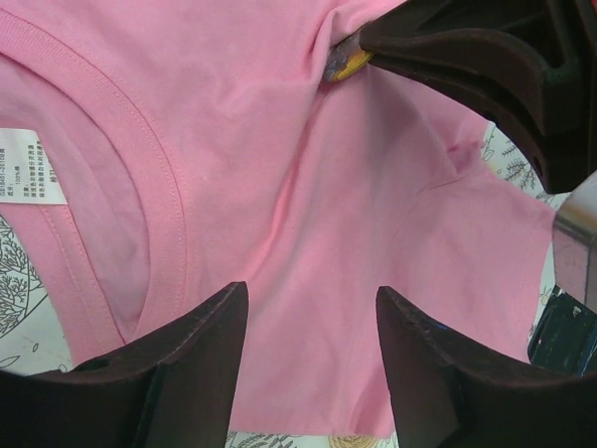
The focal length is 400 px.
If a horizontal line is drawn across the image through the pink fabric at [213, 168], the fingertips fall below it.
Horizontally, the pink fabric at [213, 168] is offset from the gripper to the left.
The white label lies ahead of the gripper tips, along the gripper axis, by 1.8 inches.
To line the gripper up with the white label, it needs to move 4.7 inches to the left.
